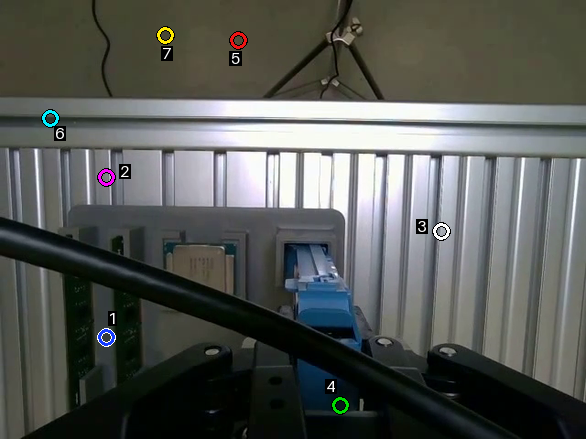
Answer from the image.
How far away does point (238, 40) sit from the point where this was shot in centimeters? 108.0 centimeters or so.
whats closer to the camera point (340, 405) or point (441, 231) It looks like point (340, 405) is nearer.
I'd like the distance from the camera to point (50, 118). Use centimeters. It's roughly 27.1 centimeters from the lens.
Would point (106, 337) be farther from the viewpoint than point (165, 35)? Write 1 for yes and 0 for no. 0
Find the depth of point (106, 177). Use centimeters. I'd estimate 27.3 centimeters.
